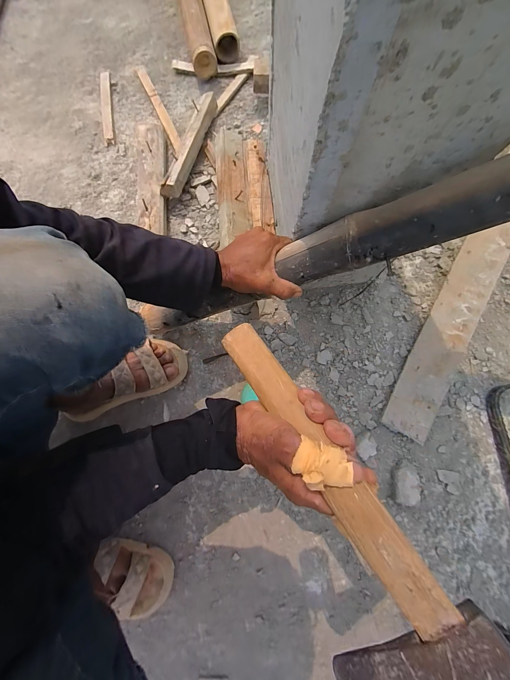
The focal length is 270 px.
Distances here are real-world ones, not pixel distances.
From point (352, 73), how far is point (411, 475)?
0.565 metres

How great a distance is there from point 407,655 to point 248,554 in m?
0.380

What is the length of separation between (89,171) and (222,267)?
0.579 metres

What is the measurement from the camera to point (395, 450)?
519 millimetres

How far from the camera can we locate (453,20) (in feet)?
0.550

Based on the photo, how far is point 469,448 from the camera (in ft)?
1.692

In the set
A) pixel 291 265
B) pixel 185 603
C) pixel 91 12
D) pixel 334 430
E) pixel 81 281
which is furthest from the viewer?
pixel 91 12

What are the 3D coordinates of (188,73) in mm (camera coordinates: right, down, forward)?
(-176, -706, 707)

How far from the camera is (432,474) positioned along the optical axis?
0.509 meters

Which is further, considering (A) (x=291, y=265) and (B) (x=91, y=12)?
(B) (x=91, y=12)

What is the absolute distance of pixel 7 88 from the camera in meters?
0.718

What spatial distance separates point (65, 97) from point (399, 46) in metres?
0.918

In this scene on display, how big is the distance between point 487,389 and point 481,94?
519mm

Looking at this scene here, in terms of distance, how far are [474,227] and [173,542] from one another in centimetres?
66.7

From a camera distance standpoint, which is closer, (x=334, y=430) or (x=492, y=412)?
(x=334, y=430)

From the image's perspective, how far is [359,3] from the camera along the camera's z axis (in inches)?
6.12

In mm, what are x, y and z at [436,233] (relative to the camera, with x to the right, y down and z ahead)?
(194, -114, 285)

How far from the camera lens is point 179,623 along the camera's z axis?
1.585ft

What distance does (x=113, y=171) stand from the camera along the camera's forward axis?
673mm

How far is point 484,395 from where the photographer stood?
532 millimetres

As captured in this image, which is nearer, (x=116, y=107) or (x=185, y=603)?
(x=185, y=603)

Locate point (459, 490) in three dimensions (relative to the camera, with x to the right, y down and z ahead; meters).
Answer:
(0.382, 0.281, 0.499)

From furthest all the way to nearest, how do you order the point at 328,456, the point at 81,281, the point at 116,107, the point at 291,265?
the point at 116,107
the point at 291,265
the point at 328,456
the point at 81,281
